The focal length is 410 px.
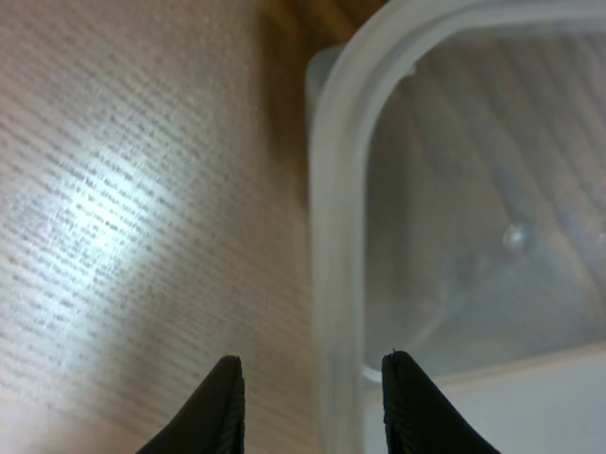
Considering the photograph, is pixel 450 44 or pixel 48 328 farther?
pixel 48 328

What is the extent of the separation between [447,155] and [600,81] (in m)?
0.067

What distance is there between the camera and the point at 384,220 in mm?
163

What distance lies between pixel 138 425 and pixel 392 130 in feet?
0.562

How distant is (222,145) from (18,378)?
0.418ft

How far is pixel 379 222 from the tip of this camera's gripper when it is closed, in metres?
0.081

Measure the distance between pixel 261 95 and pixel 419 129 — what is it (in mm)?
58

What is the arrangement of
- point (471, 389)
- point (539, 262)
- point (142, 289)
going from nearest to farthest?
point (142, 289) → point (539, 262) → point (471, 389)

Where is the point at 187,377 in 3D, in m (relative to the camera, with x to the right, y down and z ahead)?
(-0.050, 0.066, 0.184)

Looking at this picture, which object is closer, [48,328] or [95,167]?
[95,167]

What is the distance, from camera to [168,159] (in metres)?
0.143

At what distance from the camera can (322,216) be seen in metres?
0.160

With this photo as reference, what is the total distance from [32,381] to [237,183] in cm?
11.9

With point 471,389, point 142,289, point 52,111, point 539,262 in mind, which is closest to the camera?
point 52,111

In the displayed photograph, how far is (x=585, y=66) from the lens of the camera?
0.481 ft

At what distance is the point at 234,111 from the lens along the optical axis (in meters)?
0.139

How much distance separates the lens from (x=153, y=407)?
0.618ft

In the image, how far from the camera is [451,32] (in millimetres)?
136

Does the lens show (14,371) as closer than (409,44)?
No

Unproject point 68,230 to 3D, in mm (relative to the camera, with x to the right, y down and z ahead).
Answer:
(-81, 1, 149)

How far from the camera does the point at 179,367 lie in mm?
181

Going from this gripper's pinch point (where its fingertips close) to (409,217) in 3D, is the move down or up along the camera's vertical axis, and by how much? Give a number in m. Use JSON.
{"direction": "up", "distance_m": 0.038}

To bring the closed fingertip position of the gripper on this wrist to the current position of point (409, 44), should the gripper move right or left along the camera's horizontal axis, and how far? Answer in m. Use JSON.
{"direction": "right", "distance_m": 0.030}

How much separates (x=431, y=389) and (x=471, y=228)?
0.113m

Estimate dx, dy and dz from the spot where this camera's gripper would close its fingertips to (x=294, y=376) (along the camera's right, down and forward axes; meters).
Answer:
(-0.010, 0.036, 0.097)

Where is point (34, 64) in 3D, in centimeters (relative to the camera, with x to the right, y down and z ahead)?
(-7.9, -4.8, 12.6)

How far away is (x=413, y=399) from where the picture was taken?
0.228 ft
